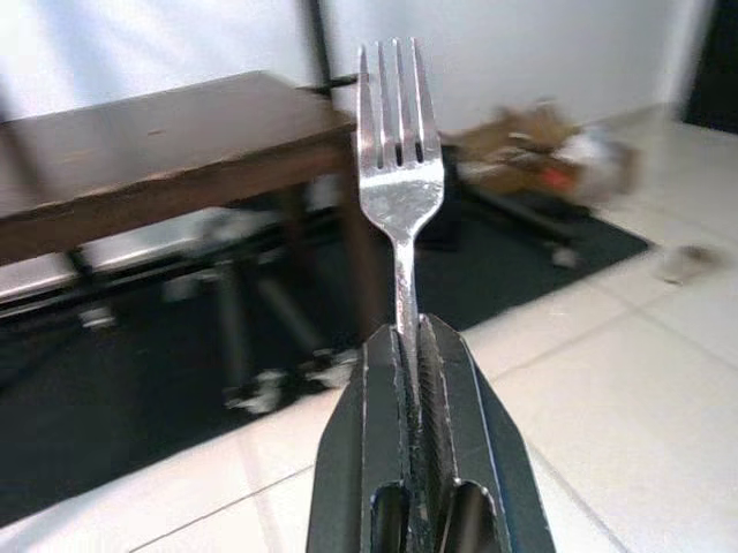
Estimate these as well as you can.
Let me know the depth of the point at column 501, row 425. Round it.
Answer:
8 centimetres
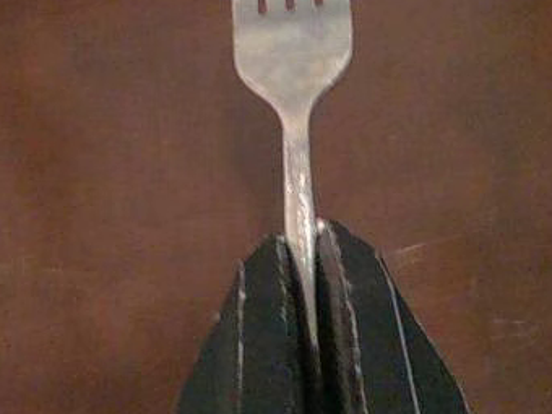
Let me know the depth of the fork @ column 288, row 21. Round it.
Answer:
12 centimetres
